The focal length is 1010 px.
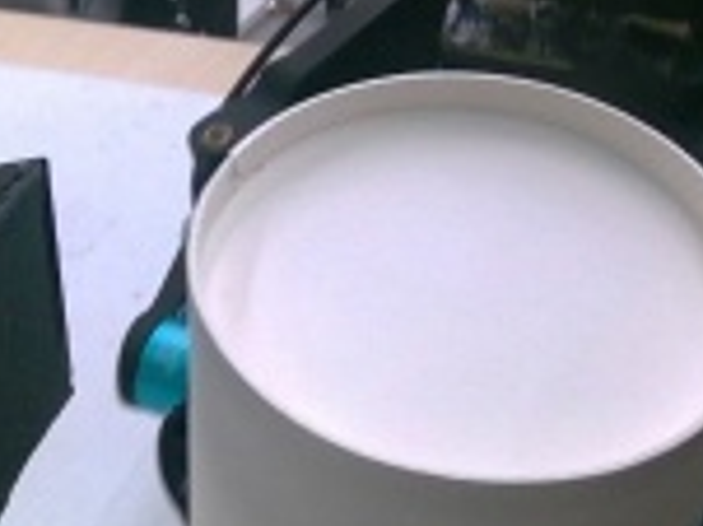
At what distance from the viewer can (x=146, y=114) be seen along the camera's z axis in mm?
488

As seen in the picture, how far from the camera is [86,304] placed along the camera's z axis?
1.184 ft

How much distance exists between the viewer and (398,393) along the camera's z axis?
7.4cm

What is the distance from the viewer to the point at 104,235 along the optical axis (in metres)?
0.399

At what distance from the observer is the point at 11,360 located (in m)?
0.091

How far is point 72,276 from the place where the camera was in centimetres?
37.5

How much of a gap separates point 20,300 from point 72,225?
1.048 ft

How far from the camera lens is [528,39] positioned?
0.172m

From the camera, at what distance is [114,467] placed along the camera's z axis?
29.9 centimetres

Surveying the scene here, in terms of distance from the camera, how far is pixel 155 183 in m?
0.432

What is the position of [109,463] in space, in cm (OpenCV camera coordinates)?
(-7.0, 5.8, 30.0)

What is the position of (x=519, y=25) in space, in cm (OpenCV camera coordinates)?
(2.9, -4.1, 17.3)

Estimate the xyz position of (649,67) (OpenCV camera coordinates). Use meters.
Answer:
(0.050, -0.033, 0.167)

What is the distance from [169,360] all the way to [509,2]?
3.30 inches
